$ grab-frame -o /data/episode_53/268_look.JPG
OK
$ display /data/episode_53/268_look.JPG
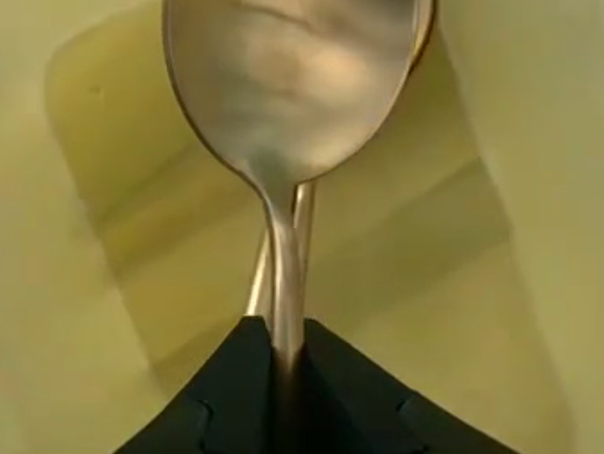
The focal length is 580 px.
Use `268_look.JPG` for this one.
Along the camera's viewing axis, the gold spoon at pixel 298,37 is 9.4cm out.
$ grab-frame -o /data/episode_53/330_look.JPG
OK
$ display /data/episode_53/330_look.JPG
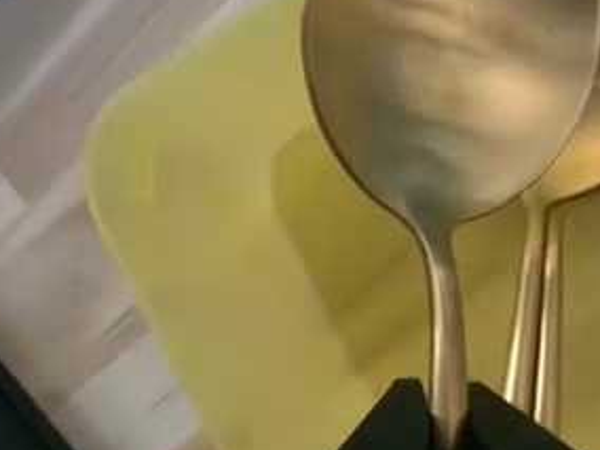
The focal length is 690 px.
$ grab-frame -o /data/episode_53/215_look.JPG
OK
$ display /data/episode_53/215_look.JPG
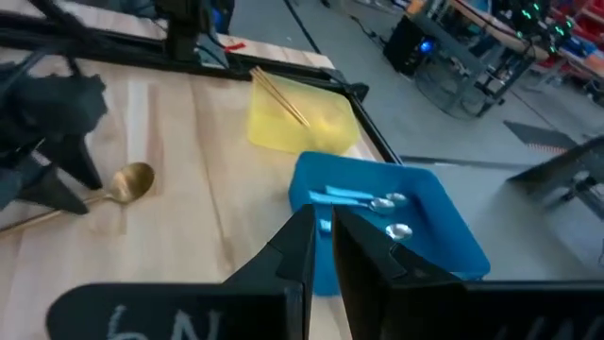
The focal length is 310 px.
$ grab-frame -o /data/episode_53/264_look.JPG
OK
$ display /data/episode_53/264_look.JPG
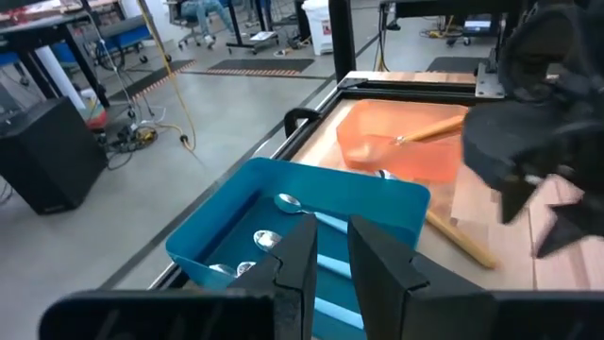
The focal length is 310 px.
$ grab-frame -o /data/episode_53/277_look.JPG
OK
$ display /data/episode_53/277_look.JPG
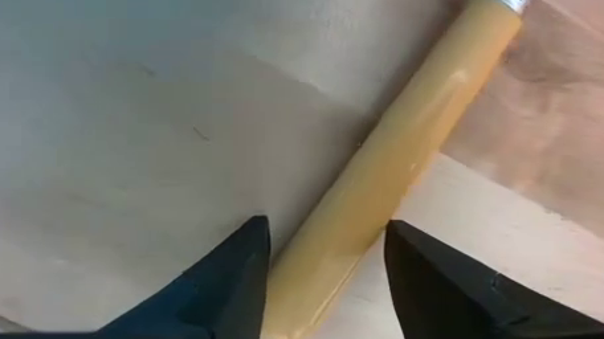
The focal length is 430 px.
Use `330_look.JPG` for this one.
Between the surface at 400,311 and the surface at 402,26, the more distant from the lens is the surface at 400,311.
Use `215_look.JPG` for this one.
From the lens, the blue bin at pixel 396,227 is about 47.3cm away.
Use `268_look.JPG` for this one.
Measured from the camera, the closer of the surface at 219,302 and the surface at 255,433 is the surface at 255,433.
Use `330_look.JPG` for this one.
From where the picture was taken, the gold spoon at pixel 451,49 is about 9.4cm away.
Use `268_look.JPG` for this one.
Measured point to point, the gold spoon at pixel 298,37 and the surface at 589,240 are 10.5cm apart.
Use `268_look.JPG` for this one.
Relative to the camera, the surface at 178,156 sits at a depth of 16.1cm.
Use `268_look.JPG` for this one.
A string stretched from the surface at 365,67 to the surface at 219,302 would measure 9.2cm.
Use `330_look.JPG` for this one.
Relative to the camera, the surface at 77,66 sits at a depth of 21.7cm.
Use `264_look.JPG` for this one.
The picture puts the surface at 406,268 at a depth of 6.7cm.
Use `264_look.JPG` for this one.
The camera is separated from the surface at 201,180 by 206.1cm.
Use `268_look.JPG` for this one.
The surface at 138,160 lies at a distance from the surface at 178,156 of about 1.2cm.
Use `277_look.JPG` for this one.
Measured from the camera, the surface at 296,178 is 10.1cm away.
